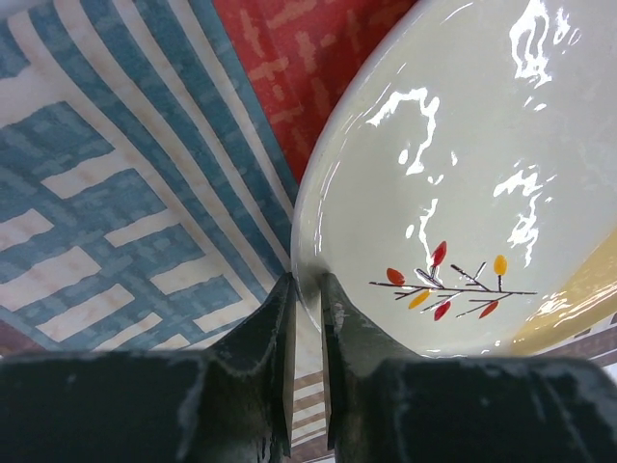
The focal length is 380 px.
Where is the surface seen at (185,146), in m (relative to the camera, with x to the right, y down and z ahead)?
(-0.039, -0.028, 0.109)

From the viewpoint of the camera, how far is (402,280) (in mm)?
164

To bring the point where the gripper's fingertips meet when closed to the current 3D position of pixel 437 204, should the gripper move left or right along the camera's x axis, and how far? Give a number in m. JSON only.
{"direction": "right", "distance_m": 0.047}

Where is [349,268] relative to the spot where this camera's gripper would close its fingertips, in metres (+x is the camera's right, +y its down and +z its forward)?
(0.014, -0.008, 0.004)

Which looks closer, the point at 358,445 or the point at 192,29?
the point at 358,445

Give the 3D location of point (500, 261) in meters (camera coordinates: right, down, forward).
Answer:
(0.082, 0.010, 0.171)

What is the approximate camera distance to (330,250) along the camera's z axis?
0.14m

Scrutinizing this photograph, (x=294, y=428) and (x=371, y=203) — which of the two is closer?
(x=371, y=203)

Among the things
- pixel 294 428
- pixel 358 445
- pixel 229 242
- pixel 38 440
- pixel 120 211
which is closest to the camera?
pixel 38 440

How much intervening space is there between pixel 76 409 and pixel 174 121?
8.8 cm

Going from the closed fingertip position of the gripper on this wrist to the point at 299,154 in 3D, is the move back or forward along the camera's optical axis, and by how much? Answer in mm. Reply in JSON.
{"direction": "back", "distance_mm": 28}

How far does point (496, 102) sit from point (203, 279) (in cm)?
12.1

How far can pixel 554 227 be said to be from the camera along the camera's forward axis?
0.16 metres

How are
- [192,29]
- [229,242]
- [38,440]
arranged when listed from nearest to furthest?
1. [38,440]
2. [192,29]
3. [229,242]

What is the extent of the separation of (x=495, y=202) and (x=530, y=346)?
0.405 feet

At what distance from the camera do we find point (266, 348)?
0.255 ft

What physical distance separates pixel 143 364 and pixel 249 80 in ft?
0.28

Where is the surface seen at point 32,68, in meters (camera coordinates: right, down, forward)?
(-0.065, -0.039, 0.083)

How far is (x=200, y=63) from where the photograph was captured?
0.09m

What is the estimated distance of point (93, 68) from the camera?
86mm

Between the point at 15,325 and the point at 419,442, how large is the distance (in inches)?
6.10

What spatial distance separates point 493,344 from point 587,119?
0.14m

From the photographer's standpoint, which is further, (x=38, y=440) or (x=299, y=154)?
(x=299, y=154)

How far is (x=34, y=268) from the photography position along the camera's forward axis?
0.397ft

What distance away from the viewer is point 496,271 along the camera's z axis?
175mm

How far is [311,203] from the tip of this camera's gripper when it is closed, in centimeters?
3.8

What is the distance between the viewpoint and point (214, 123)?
107 mm
